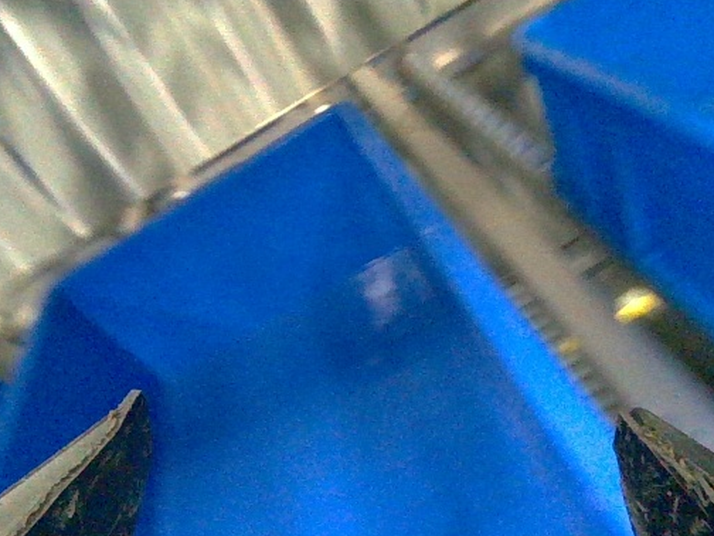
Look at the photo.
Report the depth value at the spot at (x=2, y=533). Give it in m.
0.063 metres
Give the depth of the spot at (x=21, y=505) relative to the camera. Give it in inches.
2.6 inches
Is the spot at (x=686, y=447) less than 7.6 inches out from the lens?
yep
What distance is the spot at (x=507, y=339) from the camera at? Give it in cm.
26.1 centimetres
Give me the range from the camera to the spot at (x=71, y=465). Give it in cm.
7.5 centimetres
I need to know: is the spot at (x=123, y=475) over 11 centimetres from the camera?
nope
